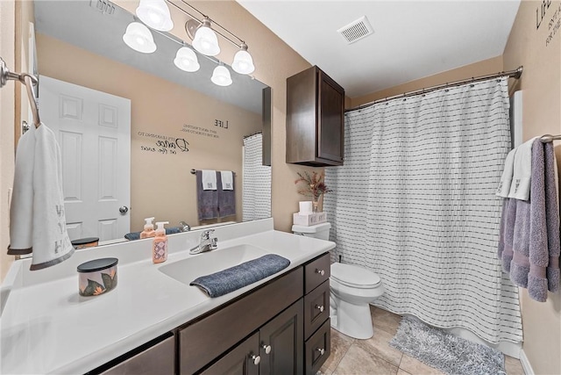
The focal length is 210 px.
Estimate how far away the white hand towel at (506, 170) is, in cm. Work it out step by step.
Edge pixels: (513, 148), (502, 197)
Physical span ≈ 28.7 cm
Span in the image = √((513 - 502)² + (197 - 148)²) = 50 px
Distance from the camera = focal length · physical span / span in the image = 210 · 28.7 / 50 = 120.5 cm
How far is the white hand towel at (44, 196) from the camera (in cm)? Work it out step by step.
Edge pixels: (26, 131), (43, 268)
Physical span ≈ 29.4 cm
Span in the image = √((43 - 26)² + (268 - 131)²) = 138 px
Distance from the camera = focal length · physical span / span in the image = 210 · 29.4 / 138 = 44.7 cm
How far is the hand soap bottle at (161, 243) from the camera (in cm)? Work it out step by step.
Edge pixels: (160, 221), (159, 263)
Physical span ≈ 18.8 cm
Span in the image = √((160 - 159)² + (263 - 221)²) = 42 px
Distance from the camera = focal length · physical span / span in the image = 210 · 18.8 / 42 = 94.0 cm
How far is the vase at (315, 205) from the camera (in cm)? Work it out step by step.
Edge pixels: (315, 196), (314, 212)
Physical span ≈ 15.3 cm
Span in the image = √((315 - 314)² + (212 - 196)²) = 16 px
Distance from the camera = focal length · physical span / span in the image = 210 · 15.3 / 16 = 200.8 cm
